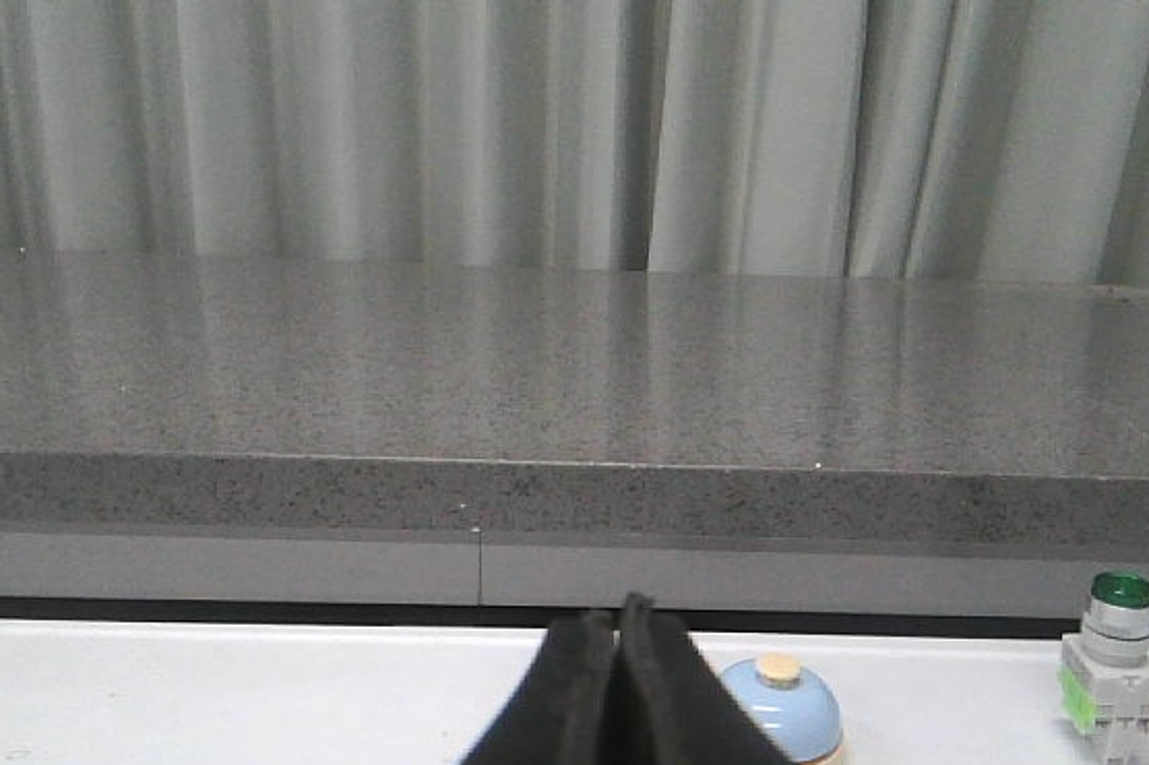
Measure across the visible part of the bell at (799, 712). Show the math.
Actual size ≈ 5.6 cm
Endpoints: (749, 659), (842, 757)
Size in the image = √((842 - 749)² + (757 - 659)²) = 135 px
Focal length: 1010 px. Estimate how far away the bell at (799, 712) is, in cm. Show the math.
Distance from the camera = focal length · actual size / size in the image = 1010 · 5.6 / 135 = 41.9 cm
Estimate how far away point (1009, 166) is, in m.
1.14
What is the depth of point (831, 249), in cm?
110.7
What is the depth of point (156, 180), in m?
1.11
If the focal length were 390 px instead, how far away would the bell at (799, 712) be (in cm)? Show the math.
Distance from the camera = focal length · actual size / size in the image = 390 · 5.6 / 135 = 16.2 cm
